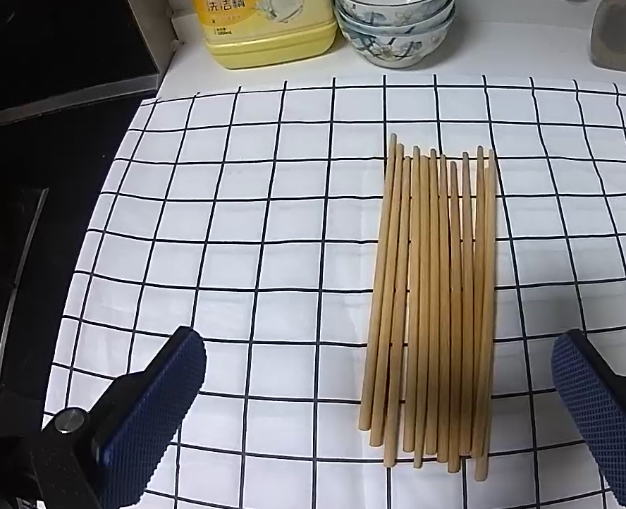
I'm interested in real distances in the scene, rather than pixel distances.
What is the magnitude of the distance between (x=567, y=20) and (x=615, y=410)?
513 millimetres

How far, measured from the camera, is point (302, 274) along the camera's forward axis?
31.5cm

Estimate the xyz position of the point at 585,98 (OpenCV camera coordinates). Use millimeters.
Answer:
(258, -147, 334)

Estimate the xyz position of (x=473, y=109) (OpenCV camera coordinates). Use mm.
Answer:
(142, -129, 352)

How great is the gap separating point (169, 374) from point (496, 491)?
0.753 ft

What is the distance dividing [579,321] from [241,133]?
0.32 metres

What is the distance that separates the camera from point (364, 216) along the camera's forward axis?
0.33m

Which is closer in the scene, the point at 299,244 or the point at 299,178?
the point at 299,244

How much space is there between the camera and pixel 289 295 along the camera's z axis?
30.9cm

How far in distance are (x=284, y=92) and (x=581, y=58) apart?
335mm

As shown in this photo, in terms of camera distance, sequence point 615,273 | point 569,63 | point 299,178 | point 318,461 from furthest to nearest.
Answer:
point 569,63
point 299,178
point 615,273
point 318,461

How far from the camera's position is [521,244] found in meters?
0.30

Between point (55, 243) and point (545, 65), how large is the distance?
1.762 ft

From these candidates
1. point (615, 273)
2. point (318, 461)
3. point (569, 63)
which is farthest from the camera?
point (569, 63)

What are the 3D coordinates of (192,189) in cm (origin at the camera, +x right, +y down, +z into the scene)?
(-10.6, -5.4, 36.3)

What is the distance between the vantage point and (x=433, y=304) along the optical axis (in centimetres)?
28.6

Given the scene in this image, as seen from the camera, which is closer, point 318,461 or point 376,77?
point 318,461

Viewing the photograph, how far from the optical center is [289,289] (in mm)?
311

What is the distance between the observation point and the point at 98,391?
0.28 m

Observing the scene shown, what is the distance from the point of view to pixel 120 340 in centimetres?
30.4

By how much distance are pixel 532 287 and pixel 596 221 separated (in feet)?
0.28

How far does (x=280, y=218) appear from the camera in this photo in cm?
33.8
